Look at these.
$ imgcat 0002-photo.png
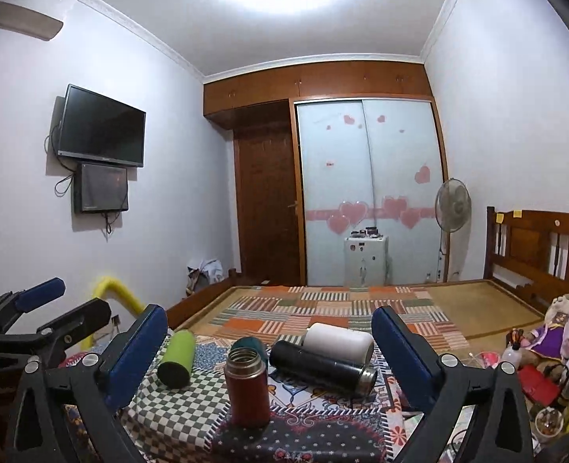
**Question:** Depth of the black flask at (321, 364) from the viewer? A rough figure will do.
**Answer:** approximately 38 centimetres

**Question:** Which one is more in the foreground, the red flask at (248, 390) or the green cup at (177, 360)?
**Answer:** the red flask

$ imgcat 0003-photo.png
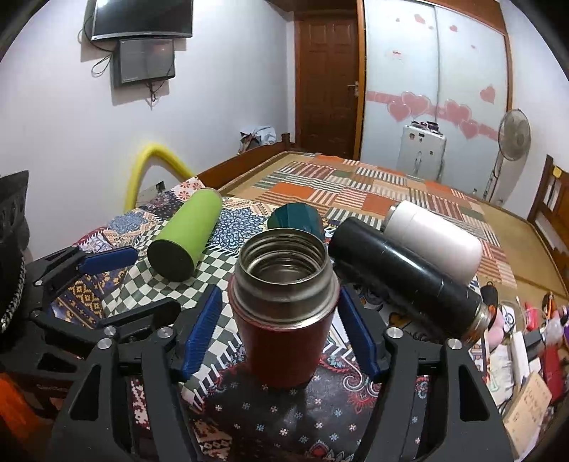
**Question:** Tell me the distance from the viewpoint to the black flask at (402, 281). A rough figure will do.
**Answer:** approximately 19 centimetres

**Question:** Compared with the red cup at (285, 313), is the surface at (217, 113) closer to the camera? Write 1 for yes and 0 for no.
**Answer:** 0

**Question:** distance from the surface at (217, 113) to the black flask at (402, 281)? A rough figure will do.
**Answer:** approximately 182 centimetres

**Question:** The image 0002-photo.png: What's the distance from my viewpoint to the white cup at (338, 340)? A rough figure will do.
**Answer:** approximately 43 centimetres

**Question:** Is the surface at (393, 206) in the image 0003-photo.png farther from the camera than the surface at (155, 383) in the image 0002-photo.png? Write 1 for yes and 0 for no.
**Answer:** 0

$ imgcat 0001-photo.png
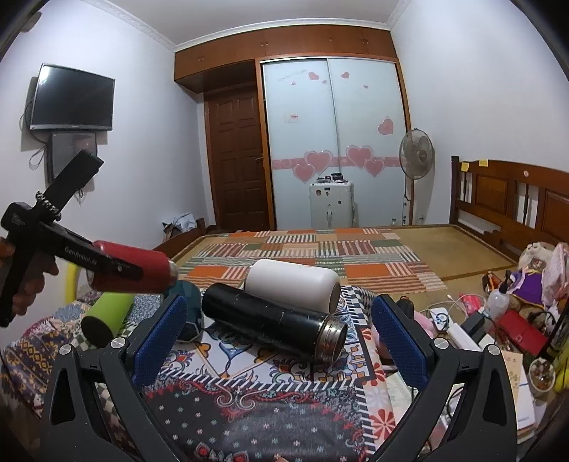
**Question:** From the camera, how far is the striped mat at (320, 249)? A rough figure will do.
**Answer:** approximately 113 centimetres

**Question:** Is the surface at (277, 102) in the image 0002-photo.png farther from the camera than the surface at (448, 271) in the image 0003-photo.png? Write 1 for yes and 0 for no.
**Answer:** 1

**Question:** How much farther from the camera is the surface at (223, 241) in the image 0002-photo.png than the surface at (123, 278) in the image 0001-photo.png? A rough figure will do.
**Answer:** 282 centimetres

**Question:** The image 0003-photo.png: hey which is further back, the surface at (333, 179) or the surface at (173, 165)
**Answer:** the surface at (173, 165)

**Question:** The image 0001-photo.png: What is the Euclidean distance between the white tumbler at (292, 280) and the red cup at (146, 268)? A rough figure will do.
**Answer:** approximately 19 centimetres

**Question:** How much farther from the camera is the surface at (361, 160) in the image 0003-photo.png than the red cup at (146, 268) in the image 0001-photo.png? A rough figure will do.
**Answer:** 181 centimetres

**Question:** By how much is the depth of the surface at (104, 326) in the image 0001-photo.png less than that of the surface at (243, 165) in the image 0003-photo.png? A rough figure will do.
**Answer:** 81 centimetres

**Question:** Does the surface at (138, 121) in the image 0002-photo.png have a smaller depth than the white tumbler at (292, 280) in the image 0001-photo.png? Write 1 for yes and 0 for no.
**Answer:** 0

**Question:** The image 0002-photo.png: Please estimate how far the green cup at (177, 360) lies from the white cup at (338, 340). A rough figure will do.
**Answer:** approximately 31 centimetres

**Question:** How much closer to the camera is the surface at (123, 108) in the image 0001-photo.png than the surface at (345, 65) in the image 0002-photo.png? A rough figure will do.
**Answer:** 89 centimetres

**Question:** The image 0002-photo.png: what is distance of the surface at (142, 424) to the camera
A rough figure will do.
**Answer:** approximately 26 centimetres

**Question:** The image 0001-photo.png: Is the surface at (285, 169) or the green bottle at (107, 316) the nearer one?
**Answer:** the green bottle at (107, 316)

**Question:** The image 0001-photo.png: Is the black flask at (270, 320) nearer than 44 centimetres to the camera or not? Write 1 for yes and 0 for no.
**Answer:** 1

